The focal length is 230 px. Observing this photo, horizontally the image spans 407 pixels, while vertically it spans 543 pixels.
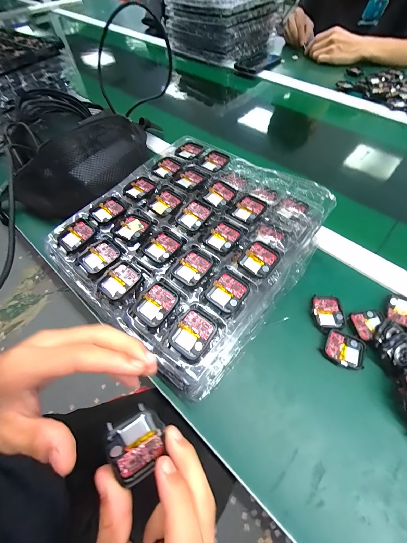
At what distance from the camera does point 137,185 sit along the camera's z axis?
1.090 ft

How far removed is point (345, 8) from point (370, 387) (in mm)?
1173

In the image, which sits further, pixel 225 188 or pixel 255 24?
pixel 255 24

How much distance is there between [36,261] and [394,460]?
1.464 m

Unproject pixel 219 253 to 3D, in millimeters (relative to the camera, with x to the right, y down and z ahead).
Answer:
(18, -21, 266)

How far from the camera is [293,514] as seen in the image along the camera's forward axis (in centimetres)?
20.9

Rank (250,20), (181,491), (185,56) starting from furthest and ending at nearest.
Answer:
1. (185,56)
2. (250,20)
3. (181,491)

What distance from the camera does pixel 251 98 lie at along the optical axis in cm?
89.8

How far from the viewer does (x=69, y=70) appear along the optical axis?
1.710 ft

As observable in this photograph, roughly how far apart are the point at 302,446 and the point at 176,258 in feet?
0.792

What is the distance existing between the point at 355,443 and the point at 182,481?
0.659 ft

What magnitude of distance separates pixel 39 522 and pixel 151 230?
363mm

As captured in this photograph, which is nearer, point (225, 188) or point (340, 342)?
point (340, 342)

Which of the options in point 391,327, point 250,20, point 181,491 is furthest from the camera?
point 250,20

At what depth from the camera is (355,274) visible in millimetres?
335

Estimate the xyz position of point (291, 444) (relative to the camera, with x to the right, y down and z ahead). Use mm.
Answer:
(93, 182, 239)

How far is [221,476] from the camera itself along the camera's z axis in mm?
306

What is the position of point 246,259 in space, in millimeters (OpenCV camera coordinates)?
(50, -14, 262)

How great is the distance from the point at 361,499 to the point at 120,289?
0.310 m

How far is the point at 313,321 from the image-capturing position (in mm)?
293

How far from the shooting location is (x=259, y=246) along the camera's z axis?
0.268m

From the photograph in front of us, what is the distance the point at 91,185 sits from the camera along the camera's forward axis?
375mm

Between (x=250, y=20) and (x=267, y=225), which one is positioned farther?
(x=250, y=20)
